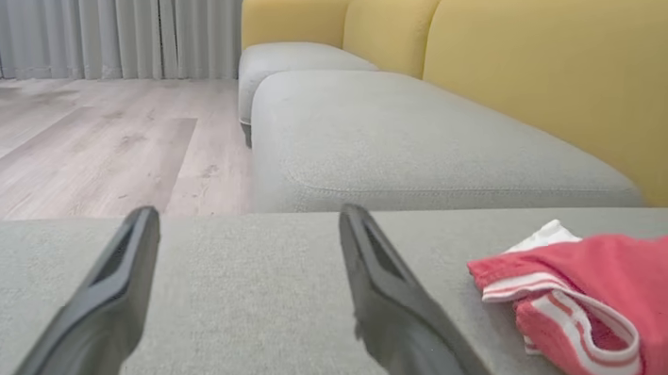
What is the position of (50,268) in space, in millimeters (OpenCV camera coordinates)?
(-224, 65, 334)

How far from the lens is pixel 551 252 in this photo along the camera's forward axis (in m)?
0.301

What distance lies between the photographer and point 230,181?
1.546 metres

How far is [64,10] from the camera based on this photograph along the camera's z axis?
317.1cm

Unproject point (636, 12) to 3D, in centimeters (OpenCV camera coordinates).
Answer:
(50.2, -29.5, 85.7)

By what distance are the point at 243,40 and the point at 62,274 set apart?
2.741 metres

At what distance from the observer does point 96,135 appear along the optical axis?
6.371 ft

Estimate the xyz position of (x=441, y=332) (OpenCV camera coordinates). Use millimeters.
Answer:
(17, 23, 78)

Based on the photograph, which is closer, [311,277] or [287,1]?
[311,277]

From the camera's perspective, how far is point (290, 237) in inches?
16.29

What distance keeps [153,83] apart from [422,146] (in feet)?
9.763

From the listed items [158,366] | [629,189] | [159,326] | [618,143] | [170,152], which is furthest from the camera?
[170,152]

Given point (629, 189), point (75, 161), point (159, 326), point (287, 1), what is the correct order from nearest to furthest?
1. point (159, 326)
2. point (629, 189)
3. point (75, 161)
4. point (287, 1)

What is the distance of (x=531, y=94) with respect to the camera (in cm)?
111.6

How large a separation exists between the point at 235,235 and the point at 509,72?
3.279ft

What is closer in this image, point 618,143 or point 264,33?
point 618,143

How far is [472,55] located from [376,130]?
689 mm

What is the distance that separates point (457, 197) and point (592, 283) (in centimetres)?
43.9

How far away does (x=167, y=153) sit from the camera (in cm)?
177.7

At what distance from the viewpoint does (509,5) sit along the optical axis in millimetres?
1228

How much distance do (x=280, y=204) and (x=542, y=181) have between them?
1.256ft

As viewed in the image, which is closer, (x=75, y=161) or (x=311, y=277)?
(x=311, y=277)

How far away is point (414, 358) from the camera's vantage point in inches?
3.00
